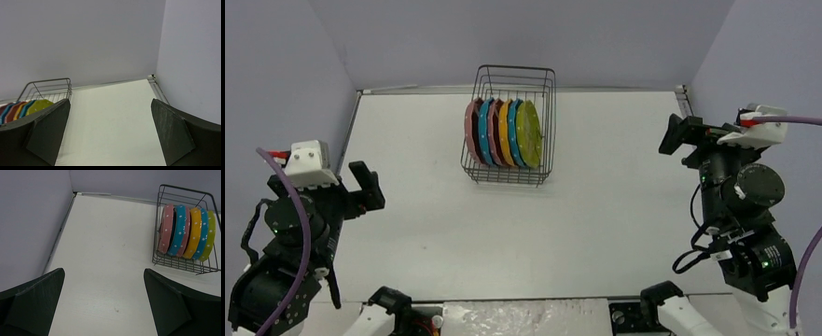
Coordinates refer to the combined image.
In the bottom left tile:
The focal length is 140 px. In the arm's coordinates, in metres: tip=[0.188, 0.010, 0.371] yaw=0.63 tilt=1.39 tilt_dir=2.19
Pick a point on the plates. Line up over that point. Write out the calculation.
Plates: at (186, 230)
Spot straight below the gripper: (102, 310)
Offset right in the image: about 0.263 m
Offset up in the image: about 0.223 m
Image right, in the arm's axes = (cos(yaw), sin(yaw)) = (cos(0.63), sin(0.63)) = (0.808, 0.589)
Image up, in the arm's axes = (-sin(yaw), cos(yaw)) = (-0.589, 0.808)
Move = offset right * image right + offset up * image up = 0.263 * (0.808, 0.589) + 0.223 * (-0.589, 0.808) = (0.081, 0.335) m
Target = tip + move = (0.188, 0.010) + (0.081, 0.335) = (0.269, 0.345) m
Distance to move = sqrt(0.081^2 + 0.335^2) = 0.345 m
Already lined up (within 0.02 m)? 0.345 >= 0.02, so no
